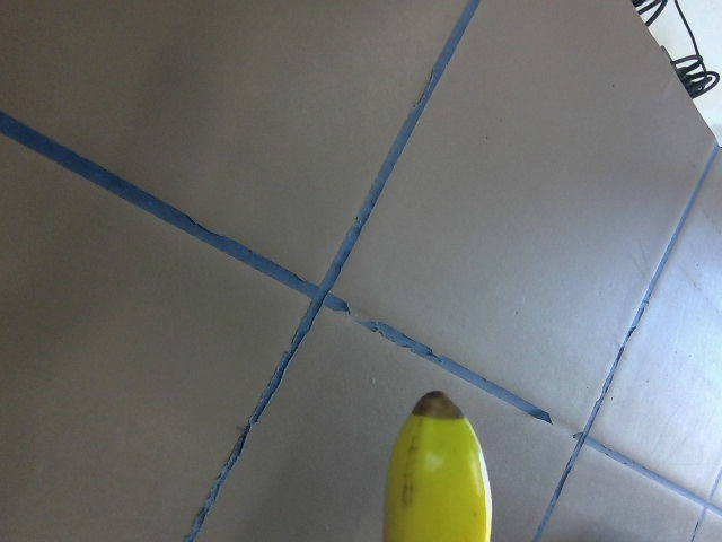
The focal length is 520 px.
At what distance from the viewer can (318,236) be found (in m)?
0.378

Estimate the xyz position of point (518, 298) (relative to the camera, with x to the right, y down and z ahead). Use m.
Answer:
(0.150, 0.024, 0.503)

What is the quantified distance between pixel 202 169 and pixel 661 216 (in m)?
0.529

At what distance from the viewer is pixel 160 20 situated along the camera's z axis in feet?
0.987

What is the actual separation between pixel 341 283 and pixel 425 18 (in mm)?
209

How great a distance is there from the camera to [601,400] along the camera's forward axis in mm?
609

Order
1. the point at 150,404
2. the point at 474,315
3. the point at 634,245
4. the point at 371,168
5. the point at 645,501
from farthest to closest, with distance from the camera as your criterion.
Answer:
the point at 645,501, the point at 634,245, the point at 474,315, the point at 371,168, the point at 150,404

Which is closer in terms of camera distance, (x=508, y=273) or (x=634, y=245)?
(x=508, y=273)

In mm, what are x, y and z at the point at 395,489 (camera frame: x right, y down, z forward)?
(9, 56, 137)

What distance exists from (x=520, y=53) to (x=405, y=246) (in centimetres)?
19.7

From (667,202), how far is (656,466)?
1.181ft

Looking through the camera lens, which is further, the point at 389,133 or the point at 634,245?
the point at 634,245

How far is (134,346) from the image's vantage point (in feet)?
1.064

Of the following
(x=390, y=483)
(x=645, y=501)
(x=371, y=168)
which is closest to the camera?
(x=390, y=483)

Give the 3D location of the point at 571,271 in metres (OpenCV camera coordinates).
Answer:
(0.215, -0.003, 0.538)

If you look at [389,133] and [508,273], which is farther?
[508,273]

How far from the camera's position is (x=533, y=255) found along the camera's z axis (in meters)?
0.503

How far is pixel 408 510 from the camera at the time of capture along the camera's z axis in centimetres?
13.3

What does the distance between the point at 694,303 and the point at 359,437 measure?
514 mm

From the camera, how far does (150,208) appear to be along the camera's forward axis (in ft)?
1.035

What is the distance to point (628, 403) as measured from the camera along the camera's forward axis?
64.1 cm

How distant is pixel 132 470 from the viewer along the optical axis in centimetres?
33.6

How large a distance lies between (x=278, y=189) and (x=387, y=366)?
6.81 inches
